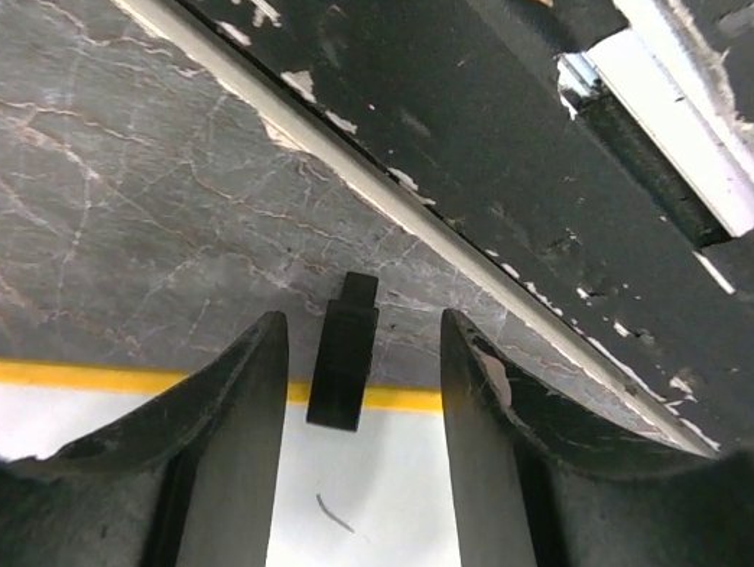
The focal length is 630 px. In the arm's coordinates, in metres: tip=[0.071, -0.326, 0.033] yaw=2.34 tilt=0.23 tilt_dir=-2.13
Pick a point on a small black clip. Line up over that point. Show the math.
Small black clip: pixel (341, 375)
Spot straight below the gripper: (363, 308)
Error right in the picture: about -0.005 m
Error up in the picture: about -0.012 m
Picture right, in the arm's axes = (cos(yaw), sin(yaw)) = (cos(2.34), sin(2.34)) = (-0.696, 0.718)
Picture up, in the arm's axes = (-sin(yaw), cos(yaw)) = (-0.718, -0.696)
Move = error right * picture right + error up * picture up = -0.005 * (-0.696, 0.718) + (-0.012) * (-0.718, -0.696) = (0.012, 0.005) m
Goal = tip + move = (0.071, -0.326) + (0.012, 0.005) = (0.083, -0.321) m
Length of the move = sqrt(0.012^2 + 0.005^2) = 0.013 m
Lined up before the move (within 0.02 m)? 0.013 < 0.02, so yes
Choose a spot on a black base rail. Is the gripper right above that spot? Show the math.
Black base rail: pixel (501, 142)
Spot straight below the gripper: (363, 308)
Error right in the picture: about 0.031 m
Error up in the picture: about 0.037 m
Picture right, in the arm's axes = (cos(yaw), sin(yaw)) = (cos(2.34), sin(2.34)) = (-0.696, 0.718)
Picture up, in the arm's axes = (-sin(yaw), cos(yaw)) = (-0.718, -0.696)
Move = error right * picture right + error up * picture up = 0.031 * (-0.696, 0.718) + 0.037 * (-0.718, -0.696) = (-0.048, -0.003) m
Goal = tip + move = (0.071, -0.326) + (-0.048, -0.003) = (0.023, -0.329) m
Length of the move = sqrt((-0.048)^2 + (-0.003)^2) = 0.048 m
Lined up (within 0.02 m)? 0.048 >= 0.02, so no
